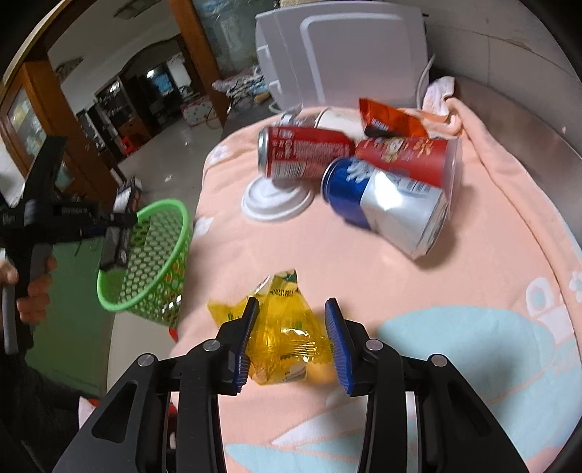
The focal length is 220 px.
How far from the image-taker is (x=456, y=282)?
157 millimetres

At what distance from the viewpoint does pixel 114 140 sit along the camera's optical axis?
3.536m

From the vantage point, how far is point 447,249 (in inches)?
6.97

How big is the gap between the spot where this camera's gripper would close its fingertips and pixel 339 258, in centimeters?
9.0

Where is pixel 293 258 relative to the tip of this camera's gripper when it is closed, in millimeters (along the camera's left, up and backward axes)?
(-1, 26, -86)

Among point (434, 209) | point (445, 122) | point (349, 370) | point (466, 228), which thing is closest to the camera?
point (349, 370)

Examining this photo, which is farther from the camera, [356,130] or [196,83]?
[196,83]

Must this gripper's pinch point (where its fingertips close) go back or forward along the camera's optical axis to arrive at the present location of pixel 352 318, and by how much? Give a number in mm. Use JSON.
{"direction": "forward", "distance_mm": 37}

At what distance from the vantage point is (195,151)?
2.482m

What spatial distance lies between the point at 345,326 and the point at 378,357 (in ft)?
0.076

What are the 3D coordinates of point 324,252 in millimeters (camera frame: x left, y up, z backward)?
(-32, -5, -211)

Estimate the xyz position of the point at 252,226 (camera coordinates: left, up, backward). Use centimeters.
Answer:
(4.3, 2.4, -25.5)

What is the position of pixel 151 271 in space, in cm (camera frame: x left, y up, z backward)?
(36.6, -6.4, -50.6)

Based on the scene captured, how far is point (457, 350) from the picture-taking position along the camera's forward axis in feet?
0.409

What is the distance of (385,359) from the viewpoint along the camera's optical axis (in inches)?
2.65

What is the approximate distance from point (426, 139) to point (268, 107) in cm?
52.8

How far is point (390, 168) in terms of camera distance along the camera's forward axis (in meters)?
0.194

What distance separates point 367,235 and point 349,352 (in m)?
0.155

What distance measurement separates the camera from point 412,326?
14.9cm

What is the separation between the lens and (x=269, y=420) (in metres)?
0.131

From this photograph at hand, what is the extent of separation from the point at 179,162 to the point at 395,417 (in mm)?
2993

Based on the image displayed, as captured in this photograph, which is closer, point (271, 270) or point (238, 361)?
point (238, 361)

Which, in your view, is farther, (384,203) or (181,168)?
(181,168)

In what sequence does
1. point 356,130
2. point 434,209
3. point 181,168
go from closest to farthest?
point 434,209, point 356,130, point 181,168

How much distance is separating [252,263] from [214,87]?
3.298 ft

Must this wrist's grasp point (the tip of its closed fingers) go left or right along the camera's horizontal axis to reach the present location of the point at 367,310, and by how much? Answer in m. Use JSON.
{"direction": "right", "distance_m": 0.061}

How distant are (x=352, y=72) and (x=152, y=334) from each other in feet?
4.745
